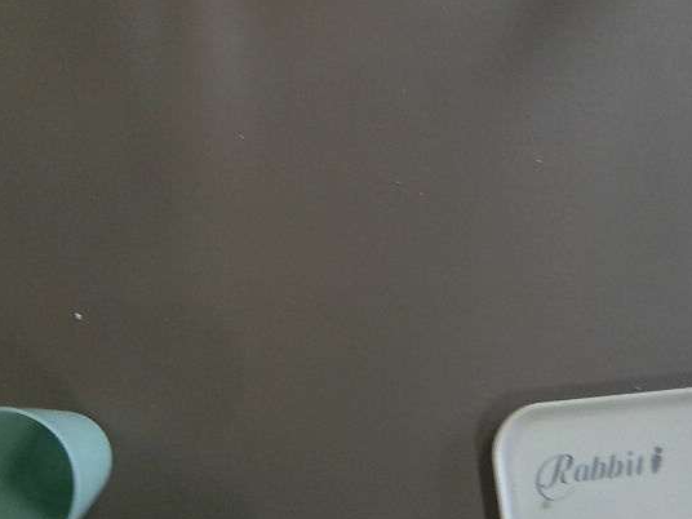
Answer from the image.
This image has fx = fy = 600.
Query: Depth of the spot at pixel [368, 398] from the viewer (cm)? Roughly is fine.
Result: 38 centimetres from the camera.
Query: Compute the depth of the spot at pixel [648, 40] in camera coordinates. Report lengths in cm. Roughly is fine.
Result: 43 centimetres from the camera.
Query: Please tell me the depth of the spot at pixel [518, 464] as seen from the camera. Report lengths in cm. Roughly is fine.
Result: Approximately 38 centimetres.
